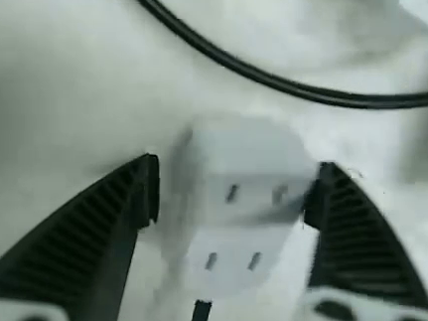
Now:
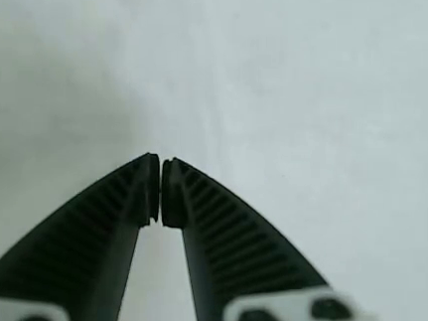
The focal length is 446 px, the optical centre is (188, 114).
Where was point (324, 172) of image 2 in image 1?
out of view
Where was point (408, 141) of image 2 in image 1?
out of view
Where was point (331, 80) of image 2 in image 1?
out of view
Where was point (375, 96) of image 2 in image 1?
out of view
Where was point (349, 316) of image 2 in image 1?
on the gripper
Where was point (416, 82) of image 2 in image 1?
out of view
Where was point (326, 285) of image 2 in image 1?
on the gripper
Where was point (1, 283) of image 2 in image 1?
on the gripper
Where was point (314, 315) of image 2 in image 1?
on the gripper
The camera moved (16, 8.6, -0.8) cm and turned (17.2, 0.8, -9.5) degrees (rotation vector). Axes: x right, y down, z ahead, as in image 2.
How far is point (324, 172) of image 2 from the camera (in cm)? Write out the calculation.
Same point in image 1: out of view, so can't triangulate
Depth ≈ 15.0 cm
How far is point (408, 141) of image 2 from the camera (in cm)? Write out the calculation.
Same point in image 1: out of view, so can't triangulate
Depth ≈ 14.8 cm
